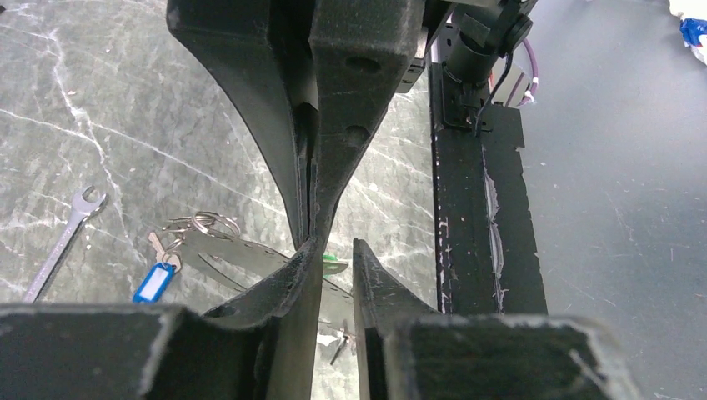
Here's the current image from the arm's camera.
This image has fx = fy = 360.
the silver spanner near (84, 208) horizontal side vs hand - left
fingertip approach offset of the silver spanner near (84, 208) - 0.146 meters
